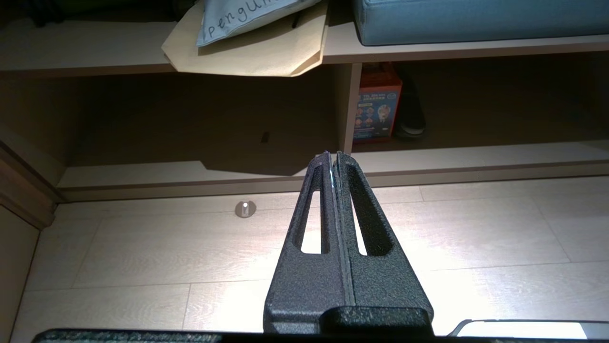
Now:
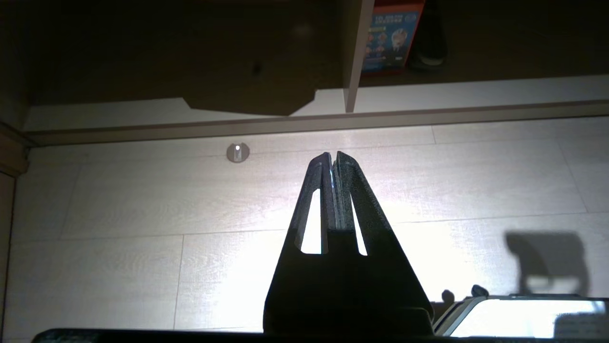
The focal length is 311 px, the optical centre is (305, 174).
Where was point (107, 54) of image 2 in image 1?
[138, 125]
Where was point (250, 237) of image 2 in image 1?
[254, 285]
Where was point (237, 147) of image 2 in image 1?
[244, 204]
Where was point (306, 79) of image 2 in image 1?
[307, 146]
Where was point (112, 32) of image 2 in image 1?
[144, 109]
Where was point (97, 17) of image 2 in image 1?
[133, 98]
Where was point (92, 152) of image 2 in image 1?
[113, 207]
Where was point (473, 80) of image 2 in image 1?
[451, 146]
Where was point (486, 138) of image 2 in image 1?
[469, 196]
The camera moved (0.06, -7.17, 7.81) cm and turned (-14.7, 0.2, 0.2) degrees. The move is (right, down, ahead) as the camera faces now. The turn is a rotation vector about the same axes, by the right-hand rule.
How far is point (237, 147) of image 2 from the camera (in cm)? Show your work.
Match in image 1: (244, 204)
Lens distortion: small
With the camera's turn undone = (244, 204) rotated by (14.7, -0.2, -0.2) degrees = (242, 124)
Parallax in y = 124 − 147 = -23 px
Pixels from centre = 124 − 174 = -50 px
Depth = (focal length × move down − pixels from centre × move ahead) / parallax = (311 × (-7.17) − (-50) × 7.81) / (-23) = (-2229.87 − (-390.5)) / (-23) = -1839.37 / (-23) = 80.0 cm
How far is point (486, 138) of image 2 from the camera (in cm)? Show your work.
Match in image 1: (469, 196)
Lens distortion: small
With the camera's turn undone = (469, 196) rotated by (14.7, -0.2, -0.2) degrees = (470, 115)
Parallax in y = 115 − 138 = -23 px
Pixels from centre = 115 − 174 = -59 px
Depth = (focal length × move down − pixels from centre × move ahead) / parallax = (311 × (-7.17) − (-59) × 7.81) / (-23) = (-2229.87 − (-460.79)) / (-23) = -1769.08 / (-23) = 76.9 cm
